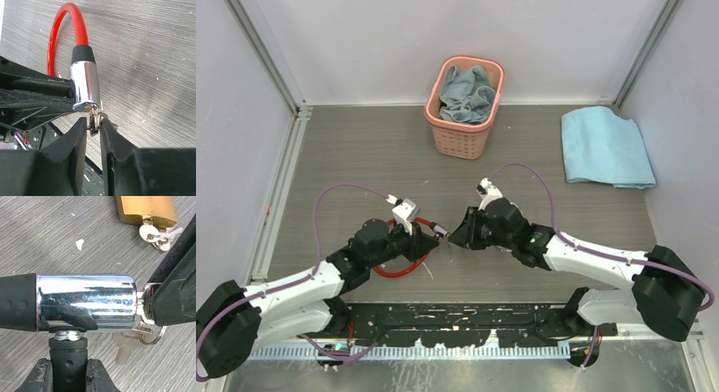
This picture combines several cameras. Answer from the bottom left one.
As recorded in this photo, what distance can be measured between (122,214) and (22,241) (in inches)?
3.64

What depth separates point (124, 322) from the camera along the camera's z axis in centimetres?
13.0

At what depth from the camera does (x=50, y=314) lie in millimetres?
123

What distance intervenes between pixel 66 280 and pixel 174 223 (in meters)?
0.214

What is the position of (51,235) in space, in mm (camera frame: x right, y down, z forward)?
(-37, -46, 268)

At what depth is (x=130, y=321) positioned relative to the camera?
13.0cm

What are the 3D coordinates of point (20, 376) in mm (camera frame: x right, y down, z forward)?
(-52, 55, 216)

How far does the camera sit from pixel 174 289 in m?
0.132

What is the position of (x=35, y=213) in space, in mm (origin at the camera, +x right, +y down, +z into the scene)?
(-50, -64, 269)

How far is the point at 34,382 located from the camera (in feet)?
0.348

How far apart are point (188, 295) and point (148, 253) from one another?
0.177 meters

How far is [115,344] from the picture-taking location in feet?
0.841

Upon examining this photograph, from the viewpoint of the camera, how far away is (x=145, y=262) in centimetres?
30.2

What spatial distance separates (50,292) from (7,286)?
0.055ft

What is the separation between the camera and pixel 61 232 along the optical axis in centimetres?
27.3

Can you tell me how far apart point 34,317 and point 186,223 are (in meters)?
0.259

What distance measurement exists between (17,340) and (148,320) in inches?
4.53

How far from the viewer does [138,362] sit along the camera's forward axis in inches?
10.27
